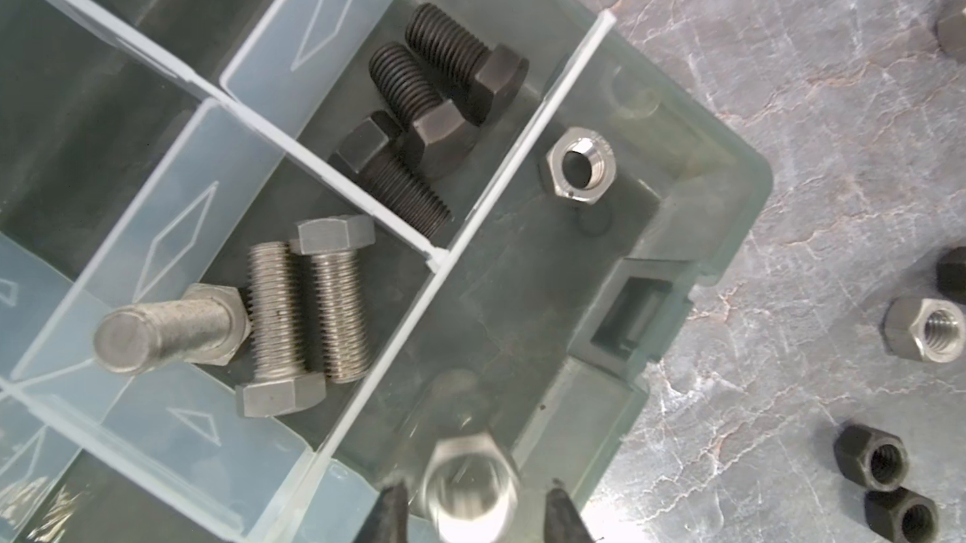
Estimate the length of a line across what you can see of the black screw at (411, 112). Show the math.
Physical size: about 4.2 cm
Endpoints: (369, 64), (458, 165)
Size in the image = sqrt((458 - 369)^2 + (165 - 64)^2) = 135 px
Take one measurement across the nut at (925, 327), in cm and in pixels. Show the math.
Physical size: about 2.3 cm
Endpoints: (921, 360), (929, 299)
Size in the image = sqrt((929 - 921)^2 + (360 - 299)^2) = 62 px
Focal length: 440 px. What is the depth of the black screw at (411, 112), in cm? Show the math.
Distance from the camera = focal length * physical size / size in the image = 440 * 4.2 / 135 = 13.7 cm
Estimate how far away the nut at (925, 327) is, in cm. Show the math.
Distance from the camera = focal length * physical size / size in the image = 440 * 2.3 / 62 = 16.3 cm
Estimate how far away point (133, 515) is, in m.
0.14
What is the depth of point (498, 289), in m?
0.16
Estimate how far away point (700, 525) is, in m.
0.17
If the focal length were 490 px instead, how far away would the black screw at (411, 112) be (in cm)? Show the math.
Distance from the camera = focal length * physical size / size in the image = 490 * 4.2 / 135 = 15.2 cm
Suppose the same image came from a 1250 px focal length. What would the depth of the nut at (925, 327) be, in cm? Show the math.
Distance from the camera = focal length * physical size / size in the image = 1250 * 2.3 / 62 = 46.4 cm
